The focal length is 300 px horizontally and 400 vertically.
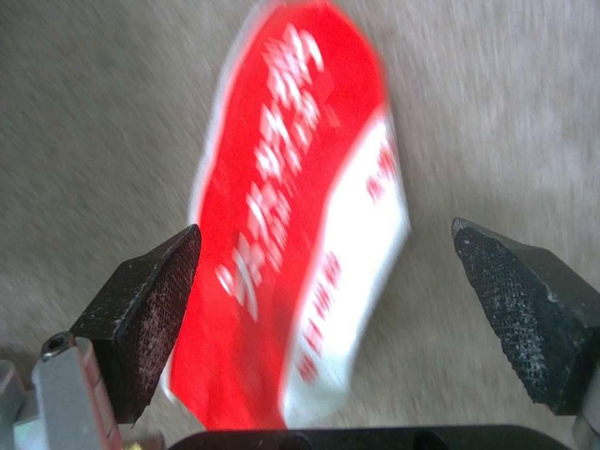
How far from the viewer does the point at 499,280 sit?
94 mm

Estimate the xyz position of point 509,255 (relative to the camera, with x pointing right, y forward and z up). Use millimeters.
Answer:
(63, 90, -6)

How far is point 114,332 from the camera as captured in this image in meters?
0.07

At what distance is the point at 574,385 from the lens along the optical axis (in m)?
0.07

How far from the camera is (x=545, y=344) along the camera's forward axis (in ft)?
0.25

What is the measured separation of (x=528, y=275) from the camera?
3.23 inches

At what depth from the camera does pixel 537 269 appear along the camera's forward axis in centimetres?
8.2

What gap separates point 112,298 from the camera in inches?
3.18

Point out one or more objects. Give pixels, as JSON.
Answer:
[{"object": "flat red-and-white snack wrapper", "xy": [293, 251]}]

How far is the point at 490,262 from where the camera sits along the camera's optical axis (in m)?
0.10

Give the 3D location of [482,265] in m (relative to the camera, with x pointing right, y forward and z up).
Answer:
(0.062, 0.102, -0.009)
